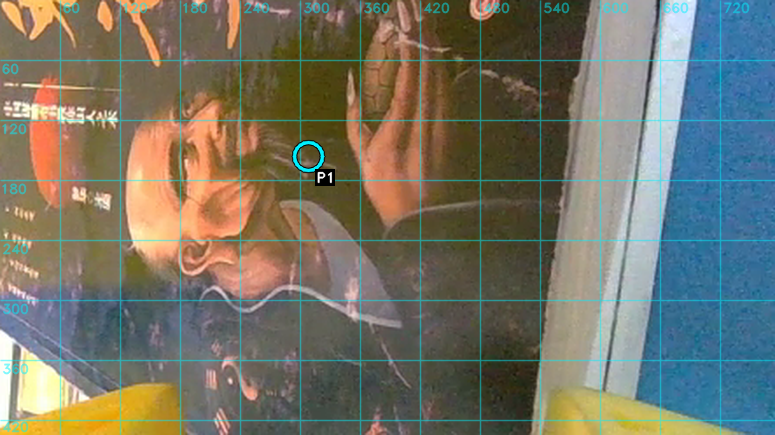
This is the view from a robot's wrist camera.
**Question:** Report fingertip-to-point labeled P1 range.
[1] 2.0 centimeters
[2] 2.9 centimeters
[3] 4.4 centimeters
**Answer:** [3] 4.4 centimeters

